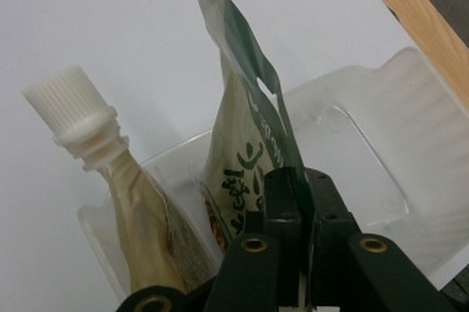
| the white cap observed depth (cm) | 9 |
